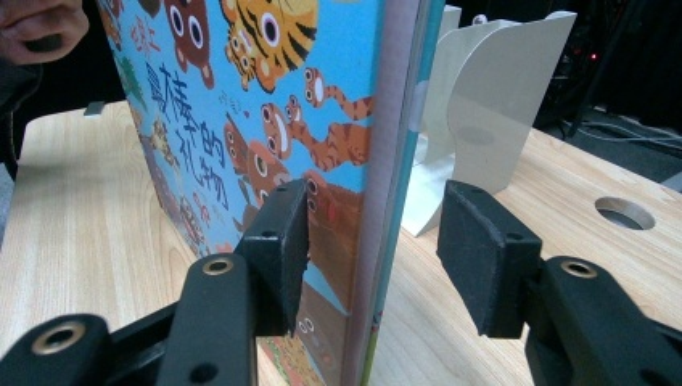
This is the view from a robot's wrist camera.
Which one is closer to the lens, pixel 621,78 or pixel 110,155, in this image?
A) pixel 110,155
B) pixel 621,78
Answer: A
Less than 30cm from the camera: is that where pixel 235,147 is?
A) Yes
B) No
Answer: A
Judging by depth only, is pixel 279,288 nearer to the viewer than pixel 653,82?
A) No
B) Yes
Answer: B
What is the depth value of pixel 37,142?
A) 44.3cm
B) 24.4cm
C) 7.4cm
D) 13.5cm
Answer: A
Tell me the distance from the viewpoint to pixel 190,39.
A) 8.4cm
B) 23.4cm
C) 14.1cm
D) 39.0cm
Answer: C
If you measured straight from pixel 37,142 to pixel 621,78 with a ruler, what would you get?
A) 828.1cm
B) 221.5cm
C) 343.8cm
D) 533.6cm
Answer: B
